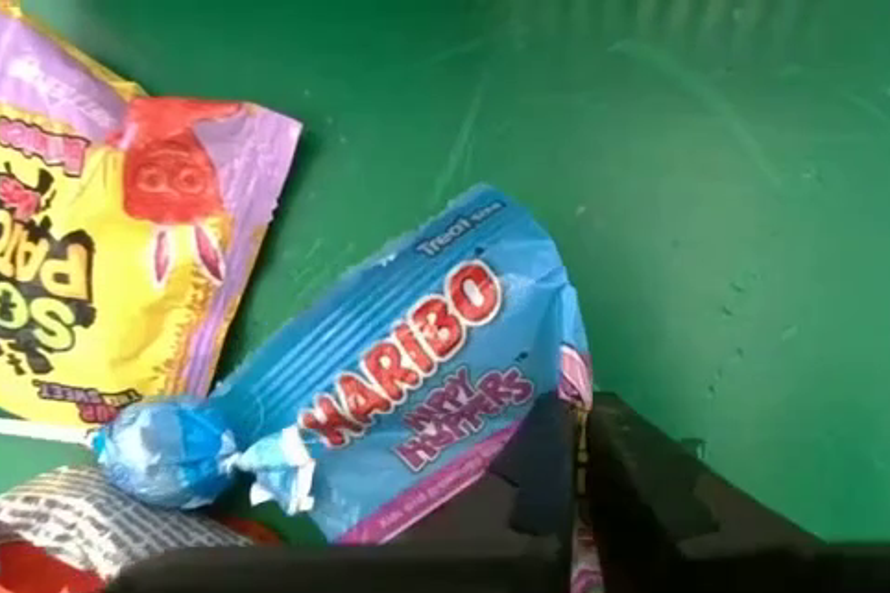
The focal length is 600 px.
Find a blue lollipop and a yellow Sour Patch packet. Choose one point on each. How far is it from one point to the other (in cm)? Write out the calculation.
Blue lollipop: at (161, 453), depth ≈ 10.7 cm
Yellow Sour Patch packet: at (65, 259), depth ≈ 11.8 cm
Gap across the image ≈ 4.5 cm
Depth gap = 11.8 - 10.7 = 1.1 cm
Straight-line distance = √(gap across the image² + depth gap²) = √(4.5² + 1.1²) = 4.6 cm
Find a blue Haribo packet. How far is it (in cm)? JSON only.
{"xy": [397, 399], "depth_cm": 10.7}
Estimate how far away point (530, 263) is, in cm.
10.3
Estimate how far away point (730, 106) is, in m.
0.12
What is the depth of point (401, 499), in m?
0.11
